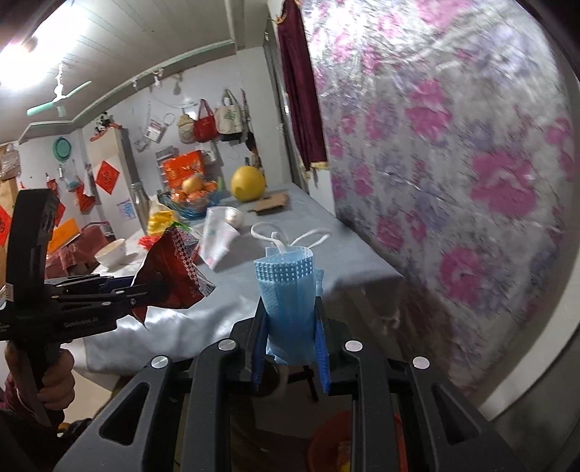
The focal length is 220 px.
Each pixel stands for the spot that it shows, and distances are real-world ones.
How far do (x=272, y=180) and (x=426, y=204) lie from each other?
238.8 centimetres

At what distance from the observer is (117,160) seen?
1.902 metres

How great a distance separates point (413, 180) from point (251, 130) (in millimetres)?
2380

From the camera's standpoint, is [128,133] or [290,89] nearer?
[290,89]

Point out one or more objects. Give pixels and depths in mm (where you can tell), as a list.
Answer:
- folded blue face mask [288, 301]: 107 mm
- red bin [336, 439]

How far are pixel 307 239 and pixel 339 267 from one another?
0.129m

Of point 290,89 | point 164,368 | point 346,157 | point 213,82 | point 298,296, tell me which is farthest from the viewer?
point 213,82

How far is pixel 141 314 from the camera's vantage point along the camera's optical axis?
16.0 centimetres

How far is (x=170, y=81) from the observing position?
6.273ft

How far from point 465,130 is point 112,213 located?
3.227 metres

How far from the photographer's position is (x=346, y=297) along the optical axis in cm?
28.6

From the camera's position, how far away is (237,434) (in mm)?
223

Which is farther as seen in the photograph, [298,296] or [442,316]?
[442,316]

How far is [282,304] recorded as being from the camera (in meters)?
0.108

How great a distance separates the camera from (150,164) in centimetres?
230.5

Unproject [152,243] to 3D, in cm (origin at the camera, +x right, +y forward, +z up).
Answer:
(-41.2, 56.7, 0.8)

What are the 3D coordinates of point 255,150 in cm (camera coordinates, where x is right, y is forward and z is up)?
(-43.7, 244.4, 113.4)

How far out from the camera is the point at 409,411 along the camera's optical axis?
51 mm
